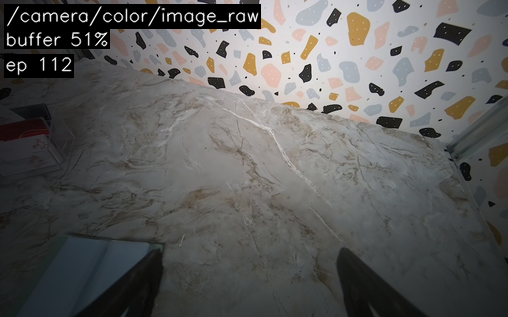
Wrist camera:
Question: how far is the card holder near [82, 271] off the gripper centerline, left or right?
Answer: Left by 225 mm

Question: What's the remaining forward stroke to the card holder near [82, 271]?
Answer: 90 mm

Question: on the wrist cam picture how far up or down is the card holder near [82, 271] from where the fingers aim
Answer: Down by 151 mm

